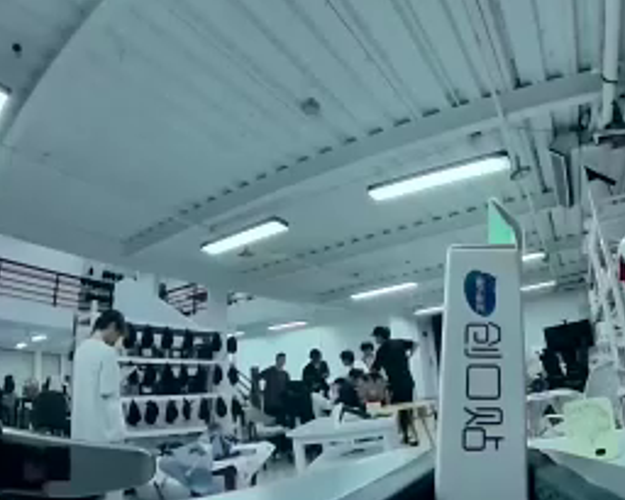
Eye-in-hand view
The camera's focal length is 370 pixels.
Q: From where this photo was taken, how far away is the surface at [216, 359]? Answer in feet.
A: It's 17.1 ft away.
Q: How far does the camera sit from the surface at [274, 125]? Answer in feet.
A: Looks like 9.7 ft.
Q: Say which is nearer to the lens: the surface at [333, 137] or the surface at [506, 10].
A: It's the surface at [506, 10].
